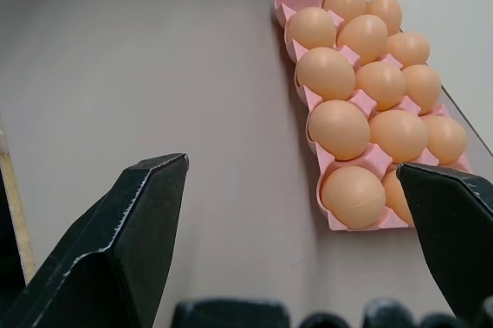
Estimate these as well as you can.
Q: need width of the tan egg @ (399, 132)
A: 4.0 cm
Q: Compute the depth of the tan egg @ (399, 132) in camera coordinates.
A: 24.1 cm
